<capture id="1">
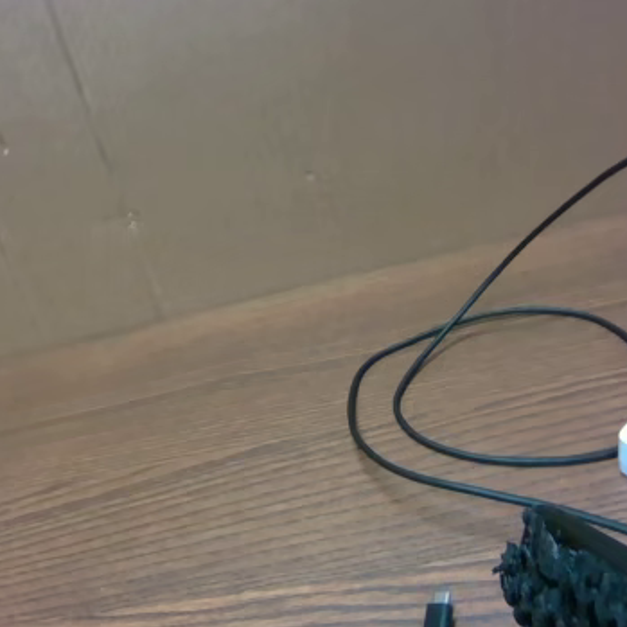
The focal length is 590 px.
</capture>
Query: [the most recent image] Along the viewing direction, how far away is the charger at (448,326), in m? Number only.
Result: 0.459
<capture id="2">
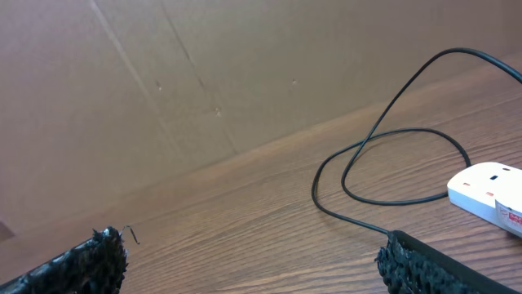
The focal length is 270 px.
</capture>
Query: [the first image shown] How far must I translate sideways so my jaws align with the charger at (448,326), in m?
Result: 0.162 right
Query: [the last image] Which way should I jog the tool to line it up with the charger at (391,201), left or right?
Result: right
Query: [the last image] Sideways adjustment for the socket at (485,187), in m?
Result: 0.227 right
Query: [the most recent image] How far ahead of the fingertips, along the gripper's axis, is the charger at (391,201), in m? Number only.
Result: 0.203
